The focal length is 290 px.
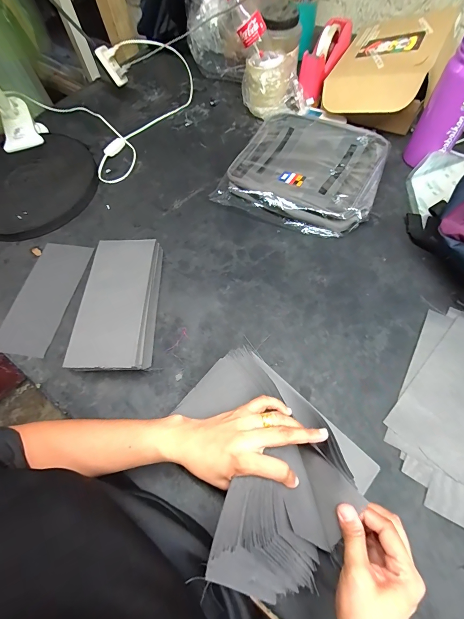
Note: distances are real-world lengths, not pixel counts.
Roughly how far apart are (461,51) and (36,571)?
78.7 centimetres

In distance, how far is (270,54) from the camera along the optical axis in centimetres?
64.6

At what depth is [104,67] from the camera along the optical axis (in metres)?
0.714

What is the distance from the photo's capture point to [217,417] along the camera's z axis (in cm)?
33.8

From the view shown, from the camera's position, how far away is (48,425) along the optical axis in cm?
34.7

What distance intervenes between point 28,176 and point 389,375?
784 mm

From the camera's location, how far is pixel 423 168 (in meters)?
0.578

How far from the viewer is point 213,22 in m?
0.649

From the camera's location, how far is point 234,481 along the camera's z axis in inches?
11.75

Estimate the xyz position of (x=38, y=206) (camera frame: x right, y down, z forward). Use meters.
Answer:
(-0.393, -0.210, 0.598)

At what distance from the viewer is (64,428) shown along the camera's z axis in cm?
34.3

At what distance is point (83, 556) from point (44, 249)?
53.8 cm

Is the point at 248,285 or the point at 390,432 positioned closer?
the point at 390,432

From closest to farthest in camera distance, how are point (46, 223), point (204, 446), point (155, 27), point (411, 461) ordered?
point (204, 446) < point (411, 461) < point (46, 223) < point (155, 27)

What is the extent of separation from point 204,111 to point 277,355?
26.12 inches

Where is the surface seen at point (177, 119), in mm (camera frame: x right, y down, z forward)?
(-136, -474, 736)

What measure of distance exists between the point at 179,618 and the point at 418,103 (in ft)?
2.752

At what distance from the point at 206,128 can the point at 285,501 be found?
77.5 cm

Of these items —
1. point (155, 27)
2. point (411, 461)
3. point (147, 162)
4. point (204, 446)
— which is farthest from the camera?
point (155, 27)

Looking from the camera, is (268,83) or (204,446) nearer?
(204,446)

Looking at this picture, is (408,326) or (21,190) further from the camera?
(21,190)

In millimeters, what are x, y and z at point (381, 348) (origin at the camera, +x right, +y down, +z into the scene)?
(225, 59, 443)

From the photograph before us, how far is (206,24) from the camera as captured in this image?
660 mm
